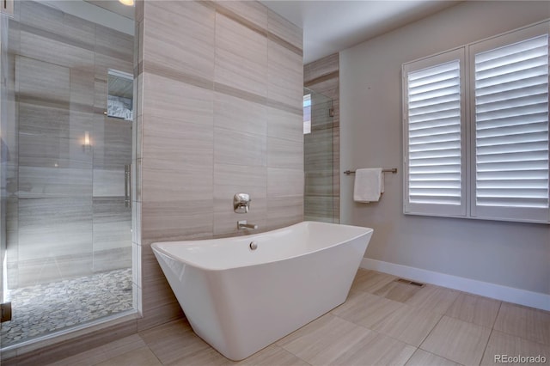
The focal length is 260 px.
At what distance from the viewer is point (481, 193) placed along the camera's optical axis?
7.41 feet

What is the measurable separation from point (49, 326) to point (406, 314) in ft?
7.79

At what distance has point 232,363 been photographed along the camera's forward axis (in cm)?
142

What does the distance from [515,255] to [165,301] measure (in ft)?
9.09

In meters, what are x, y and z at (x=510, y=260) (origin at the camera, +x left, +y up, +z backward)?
(-1.95, -0.65, -2.18)

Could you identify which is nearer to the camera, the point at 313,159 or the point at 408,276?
the point at 408,276

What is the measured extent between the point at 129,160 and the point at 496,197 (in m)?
3.19

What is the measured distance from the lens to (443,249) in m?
2.54

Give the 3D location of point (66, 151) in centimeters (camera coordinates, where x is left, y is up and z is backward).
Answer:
(188, 28, -236)

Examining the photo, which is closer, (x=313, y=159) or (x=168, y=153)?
(x=168, y=153)

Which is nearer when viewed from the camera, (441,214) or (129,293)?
(129,293)

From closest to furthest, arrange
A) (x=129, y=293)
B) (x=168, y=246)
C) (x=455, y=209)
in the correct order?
(x=168, y=246)
(x=129, y=293)
(x=455, y=209)

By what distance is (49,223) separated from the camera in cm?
225

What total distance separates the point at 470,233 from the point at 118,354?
286 cm

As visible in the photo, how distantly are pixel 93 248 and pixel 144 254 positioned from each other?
118 centimetres

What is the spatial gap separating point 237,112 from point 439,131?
1923mm

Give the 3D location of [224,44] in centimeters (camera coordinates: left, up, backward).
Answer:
(42, 117, -220)

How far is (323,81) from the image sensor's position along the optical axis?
3.56m

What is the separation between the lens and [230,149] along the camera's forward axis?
7.26 ft

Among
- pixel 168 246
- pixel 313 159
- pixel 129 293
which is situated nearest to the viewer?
pixel 168 246

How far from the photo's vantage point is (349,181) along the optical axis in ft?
10.7

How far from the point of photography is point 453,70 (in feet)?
8.02

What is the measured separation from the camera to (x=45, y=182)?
2.22m
